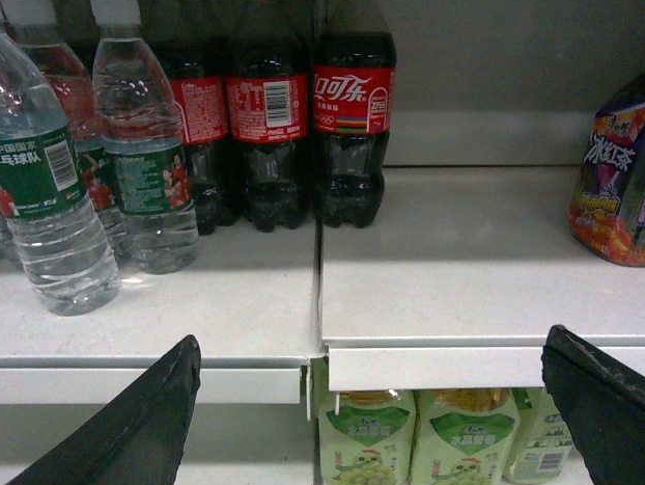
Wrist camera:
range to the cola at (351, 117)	0.38 m
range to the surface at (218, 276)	0.39 m
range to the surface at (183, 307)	0.35 m
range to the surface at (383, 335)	0.30 m
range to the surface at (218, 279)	0.38 m
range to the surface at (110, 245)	0.35 m
